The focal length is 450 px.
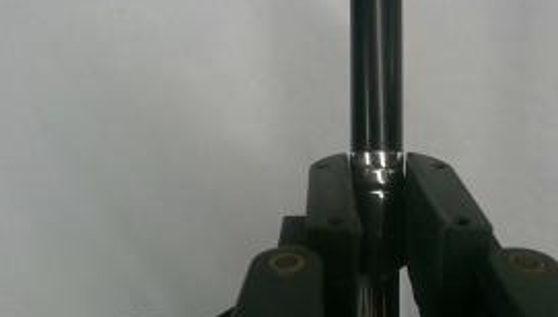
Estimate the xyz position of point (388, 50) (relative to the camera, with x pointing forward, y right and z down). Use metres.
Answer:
(0.093, 0.023, -0.023)

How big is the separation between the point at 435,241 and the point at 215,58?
0.441 ft

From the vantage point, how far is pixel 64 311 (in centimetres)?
18.3

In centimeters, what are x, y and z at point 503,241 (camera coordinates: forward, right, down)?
(14.5, 7.7, 2.9)

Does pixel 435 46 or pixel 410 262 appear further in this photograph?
pixel 435 46

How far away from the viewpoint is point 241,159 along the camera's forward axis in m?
0.175

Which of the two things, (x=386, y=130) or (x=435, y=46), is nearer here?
(x=386, y=130)

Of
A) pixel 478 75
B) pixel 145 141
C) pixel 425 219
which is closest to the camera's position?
pixel 425 219

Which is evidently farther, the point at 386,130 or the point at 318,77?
the point at 318,77

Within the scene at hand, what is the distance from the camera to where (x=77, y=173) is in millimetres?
192

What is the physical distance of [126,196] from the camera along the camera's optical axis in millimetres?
185

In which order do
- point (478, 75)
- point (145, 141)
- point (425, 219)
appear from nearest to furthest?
point (425, 219), point (478, 75), point (145, 141)

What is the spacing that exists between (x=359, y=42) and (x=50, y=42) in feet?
0.527

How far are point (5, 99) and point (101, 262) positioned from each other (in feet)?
0.276

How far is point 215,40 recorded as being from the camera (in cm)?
18.6

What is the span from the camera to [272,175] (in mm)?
171

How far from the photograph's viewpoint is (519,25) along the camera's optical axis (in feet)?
0.512

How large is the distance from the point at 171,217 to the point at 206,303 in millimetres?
36

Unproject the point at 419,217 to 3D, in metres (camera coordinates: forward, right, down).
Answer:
(0.084, 0.027, 0.011)

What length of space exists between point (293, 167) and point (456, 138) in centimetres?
6.1

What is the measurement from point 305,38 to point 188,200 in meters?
0.078

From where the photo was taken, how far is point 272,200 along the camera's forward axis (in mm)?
169

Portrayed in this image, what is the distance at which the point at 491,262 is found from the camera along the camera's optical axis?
67 mm
